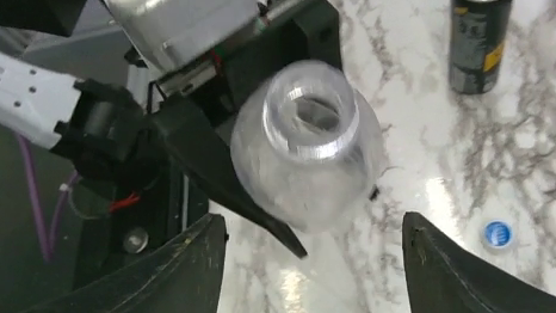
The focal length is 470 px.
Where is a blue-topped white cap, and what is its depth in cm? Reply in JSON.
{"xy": [498, 237], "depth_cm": 44.7}
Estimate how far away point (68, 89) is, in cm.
44.2
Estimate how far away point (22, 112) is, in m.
0.416
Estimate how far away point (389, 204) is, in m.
0.499
